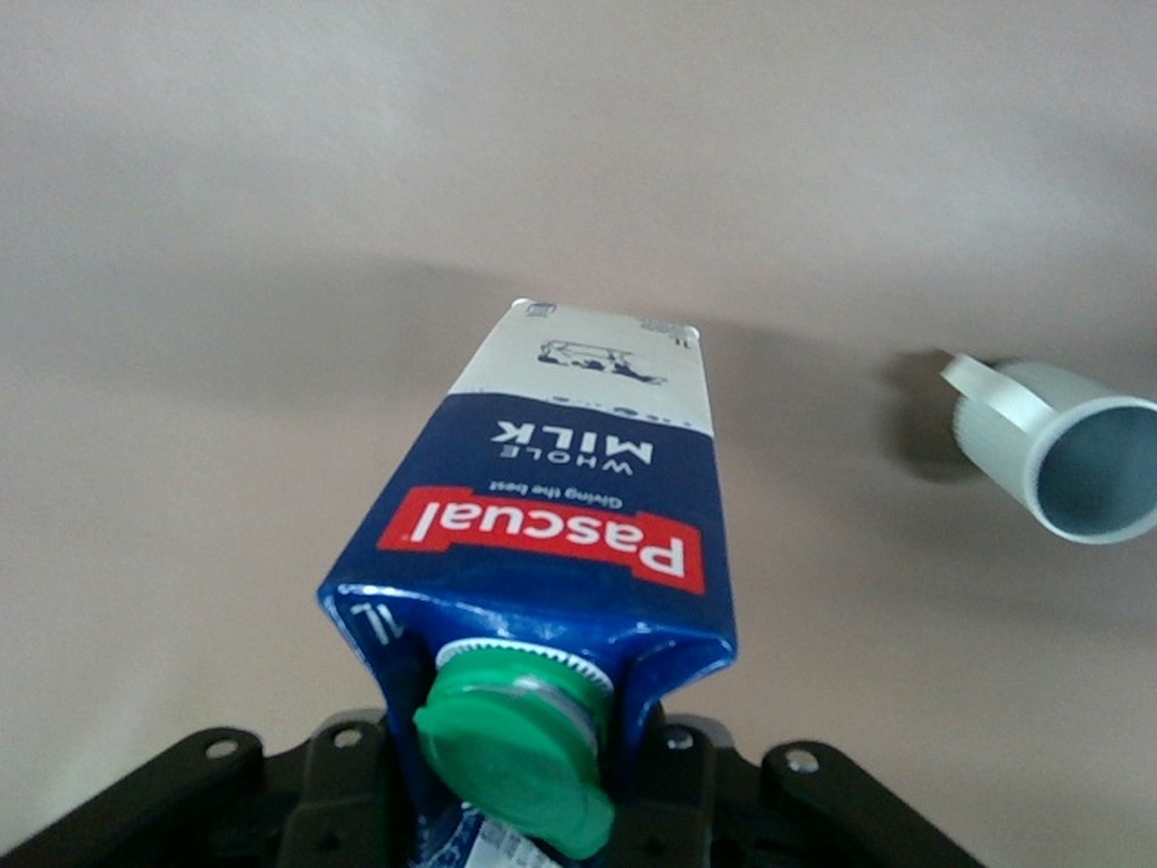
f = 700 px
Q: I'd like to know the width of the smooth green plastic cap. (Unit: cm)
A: approximately 2.8 cm
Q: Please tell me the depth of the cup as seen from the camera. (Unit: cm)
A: approximately 42.7 cm
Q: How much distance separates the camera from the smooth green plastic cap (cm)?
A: approximately 10.2 cm
